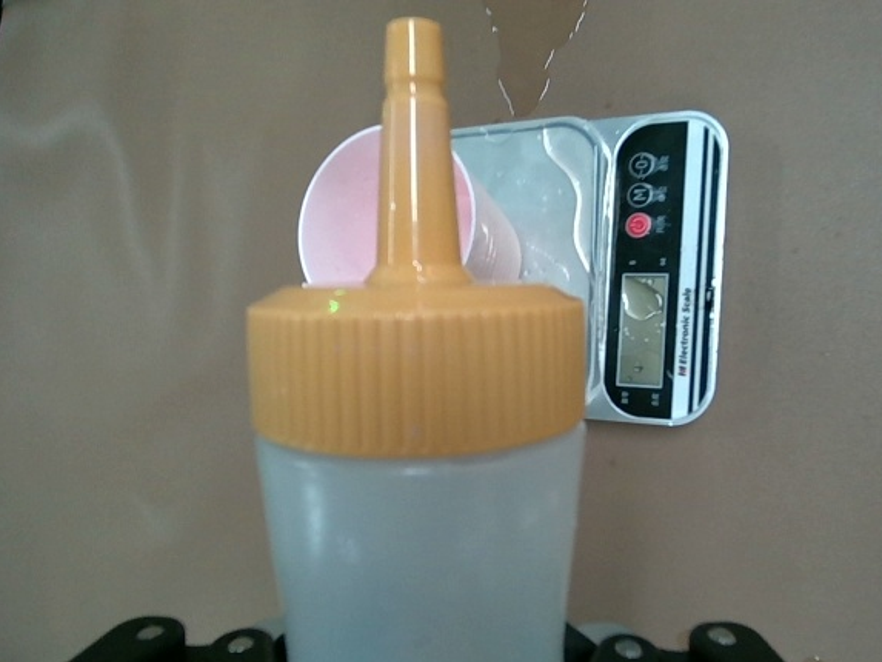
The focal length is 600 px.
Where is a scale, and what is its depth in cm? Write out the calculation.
Position in the image: (614, 200)
Opposite edges: (589, 122), (604, 419)
Size in pixels = √((604 − 589)² + (419 − 122)²) = 297 px
Physical size ≈ 14.3 cm
Distance from the camera = focal length × physical size ÷ size in pixels = 600 × 14.3 ÷ 297 = 28.9 cm
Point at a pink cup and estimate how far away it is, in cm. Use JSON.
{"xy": [337, 222], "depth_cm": 23.8}
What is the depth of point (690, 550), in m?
0.30
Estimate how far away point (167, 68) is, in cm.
42.7
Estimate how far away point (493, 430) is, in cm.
7.3
